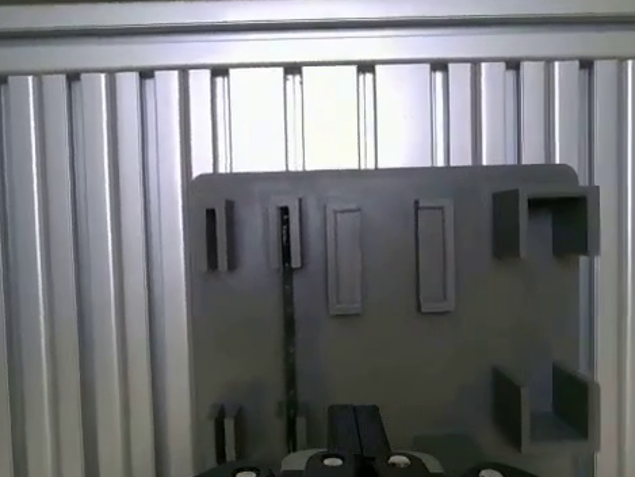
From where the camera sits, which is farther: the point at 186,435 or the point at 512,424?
the point at 186,435

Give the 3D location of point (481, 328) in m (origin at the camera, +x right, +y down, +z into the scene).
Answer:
(0.087, 0.048, 0.283)

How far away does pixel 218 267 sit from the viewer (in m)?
0.26

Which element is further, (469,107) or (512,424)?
(469,107)

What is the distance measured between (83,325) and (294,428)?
5.07 inches

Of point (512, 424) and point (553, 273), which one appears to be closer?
point (512, 424)

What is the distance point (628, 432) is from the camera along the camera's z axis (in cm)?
29.3

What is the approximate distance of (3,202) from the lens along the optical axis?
291 mm

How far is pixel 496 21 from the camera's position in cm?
29.3

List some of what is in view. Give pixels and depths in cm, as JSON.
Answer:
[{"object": "grey plate", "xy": [423, 359], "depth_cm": 28.3}]

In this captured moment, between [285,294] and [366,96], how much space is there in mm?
116

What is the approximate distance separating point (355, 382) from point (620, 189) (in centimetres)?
18.0

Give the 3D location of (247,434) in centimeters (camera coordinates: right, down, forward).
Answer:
(-3.8, 10.5, 28.2)

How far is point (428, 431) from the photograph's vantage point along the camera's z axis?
0.28 meters

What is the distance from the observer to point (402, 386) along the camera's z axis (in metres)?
0.28

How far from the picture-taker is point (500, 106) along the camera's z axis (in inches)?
11.48

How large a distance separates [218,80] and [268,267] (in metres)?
0.11

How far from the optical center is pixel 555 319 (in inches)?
11.20
